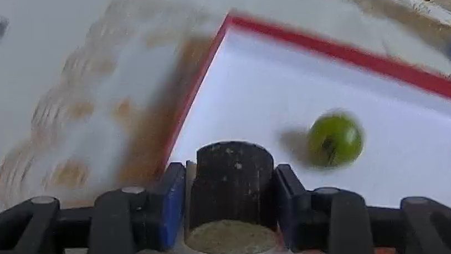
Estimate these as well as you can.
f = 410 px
[request] Could you tell me whether the green fruit at (334,137) would fit into a gap 3 in wide? Yes or no?
[reply] Yes.
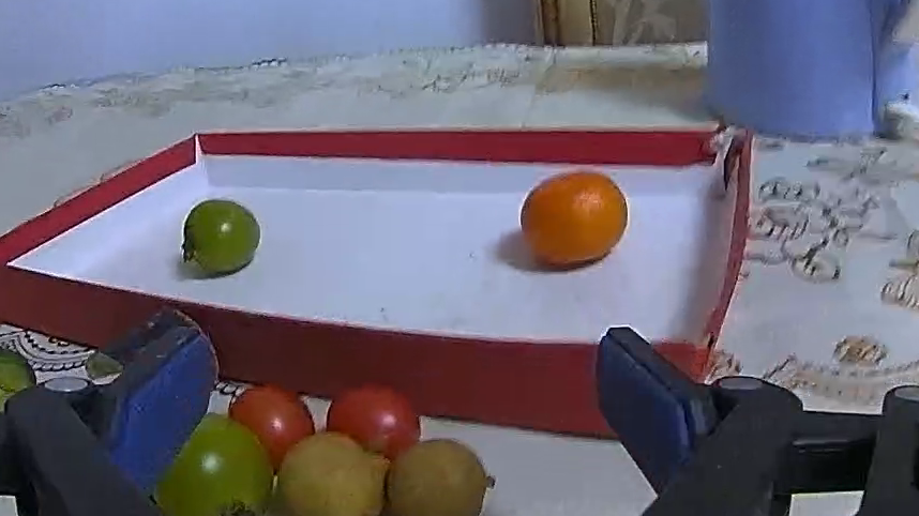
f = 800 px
[request] Could you tell me whether the orange would fit into a gap 1 in wide? Yes or no?
[reply] No.
